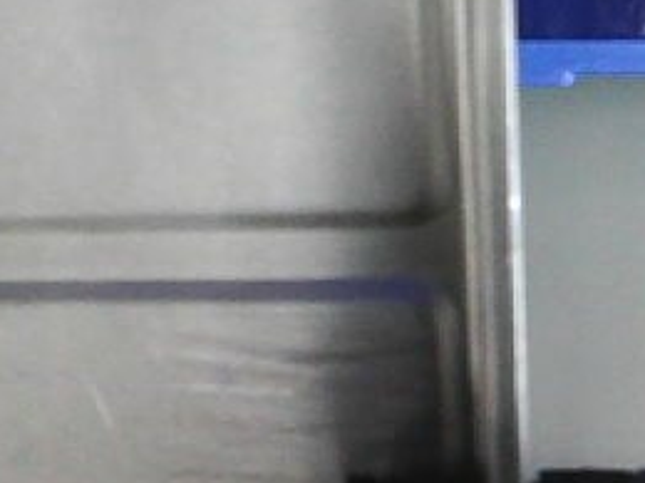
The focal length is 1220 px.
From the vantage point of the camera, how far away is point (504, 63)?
0.381ft

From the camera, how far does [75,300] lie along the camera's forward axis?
14.0 cm

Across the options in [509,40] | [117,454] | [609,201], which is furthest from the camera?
[609,201]

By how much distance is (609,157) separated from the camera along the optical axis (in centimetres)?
89.1

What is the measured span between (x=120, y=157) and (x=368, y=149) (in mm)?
27

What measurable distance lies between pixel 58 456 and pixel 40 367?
11 mm

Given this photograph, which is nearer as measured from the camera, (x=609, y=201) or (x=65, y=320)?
(x=65, y=320)

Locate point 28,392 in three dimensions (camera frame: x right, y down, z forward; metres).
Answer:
(-0.032, 0.017, 0.144)

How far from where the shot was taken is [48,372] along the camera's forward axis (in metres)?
0.14

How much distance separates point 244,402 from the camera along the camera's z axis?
5.41 inches

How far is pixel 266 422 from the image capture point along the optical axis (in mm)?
137

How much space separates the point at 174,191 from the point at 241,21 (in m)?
0.02

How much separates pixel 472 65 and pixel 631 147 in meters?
0.80

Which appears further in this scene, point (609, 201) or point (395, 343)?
point (609, 201)

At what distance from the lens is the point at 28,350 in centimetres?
14.3

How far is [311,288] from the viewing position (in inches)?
5.21

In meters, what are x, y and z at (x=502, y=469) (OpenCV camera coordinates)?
(0.017, 0.022, 0.117)

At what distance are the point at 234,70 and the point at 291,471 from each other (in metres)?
0.04

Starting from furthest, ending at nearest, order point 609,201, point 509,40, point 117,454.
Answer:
point 609,201, point 117,454, point 509,40

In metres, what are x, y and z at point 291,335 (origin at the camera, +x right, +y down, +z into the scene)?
(-0.003, 0.010, 0.134)

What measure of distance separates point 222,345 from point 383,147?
0.094 ft

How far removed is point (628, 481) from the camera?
0.357 ft
